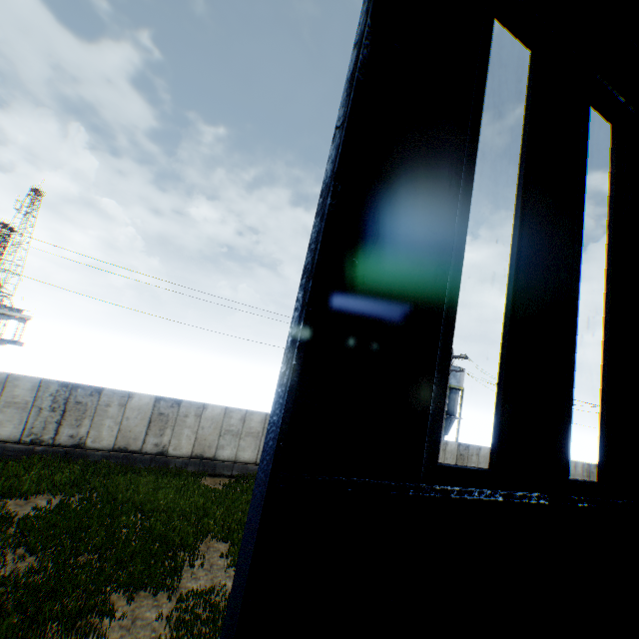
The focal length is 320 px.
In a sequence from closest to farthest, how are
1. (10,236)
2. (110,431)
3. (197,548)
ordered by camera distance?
(197,548) < (110,431) < (10,236)

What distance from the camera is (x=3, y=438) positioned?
1419 centimetres

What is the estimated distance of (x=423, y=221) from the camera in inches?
93.2

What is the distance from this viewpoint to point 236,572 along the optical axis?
174cm

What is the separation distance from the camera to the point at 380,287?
7.07 ft

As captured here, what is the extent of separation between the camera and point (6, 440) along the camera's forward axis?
14.2 metres

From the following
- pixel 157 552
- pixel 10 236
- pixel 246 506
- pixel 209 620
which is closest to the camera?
pixel 209 620

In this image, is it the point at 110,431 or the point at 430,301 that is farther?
the point at 110,431

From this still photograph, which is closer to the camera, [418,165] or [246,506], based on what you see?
[418,165]

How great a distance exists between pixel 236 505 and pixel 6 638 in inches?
337

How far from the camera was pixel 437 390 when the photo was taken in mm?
2275

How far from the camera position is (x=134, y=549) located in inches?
386

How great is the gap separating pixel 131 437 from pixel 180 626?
10.7 meters

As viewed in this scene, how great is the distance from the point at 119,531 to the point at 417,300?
12.7m

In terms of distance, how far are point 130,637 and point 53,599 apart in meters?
1.87

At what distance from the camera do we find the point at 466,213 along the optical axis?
2.56 metres

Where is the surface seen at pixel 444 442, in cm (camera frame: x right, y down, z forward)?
(968, 952, 2467)

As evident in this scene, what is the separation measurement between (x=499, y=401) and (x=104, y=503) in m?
14.9

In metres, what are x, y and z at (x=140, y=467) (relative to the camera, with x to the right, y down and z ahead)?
(-8.88, 7.35, 15.83)

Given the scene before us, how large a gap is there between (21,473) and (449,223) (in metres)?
18.0

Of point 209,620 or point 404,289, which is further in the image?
point 209,620

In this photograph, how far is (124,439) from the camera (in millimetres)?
16047

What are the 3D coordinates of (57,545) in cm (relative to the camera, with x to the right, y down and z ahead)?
(-766, 661, 934)
